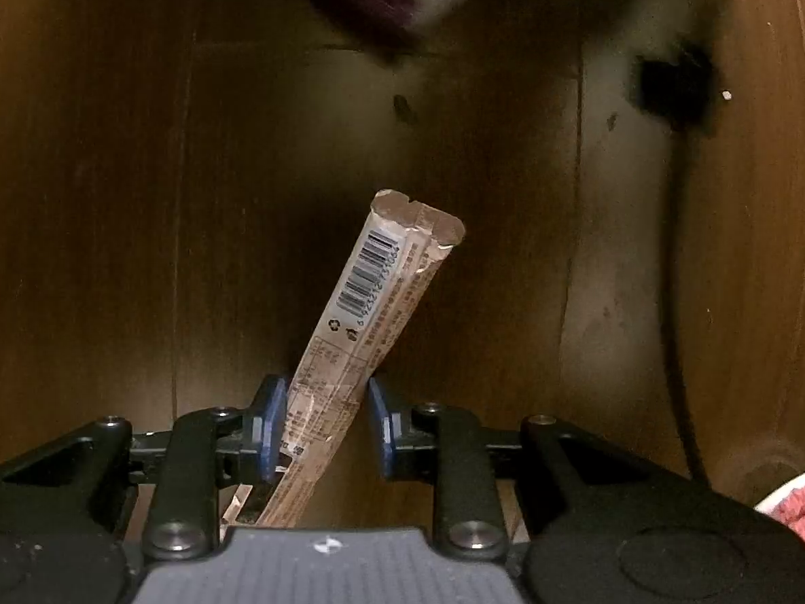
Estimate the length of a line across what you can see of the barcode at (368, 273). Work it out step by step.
True size ≈ 2.2 cm
Edge pixels: (350, 313), (387, 236)
Size in pixels = √((387 − 350)² + (313 − 236)²) = 85 px
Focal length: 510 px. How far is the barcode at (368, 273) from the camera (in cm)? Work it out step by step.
Depth = focal length × true size ÷ size in pixels = 510 × 2.2 ÷ 85 = 13.2 cm
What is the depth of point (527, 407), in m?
0.168
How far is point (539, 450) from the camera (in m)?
0.082
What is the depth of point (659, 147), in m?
0.154
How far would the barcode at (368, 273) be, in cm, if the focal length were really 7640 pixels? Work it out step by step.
Depth = focal length × true size ÷ size in pixels = 7640 × 2.2 ÷ 85 = 197.7 cm
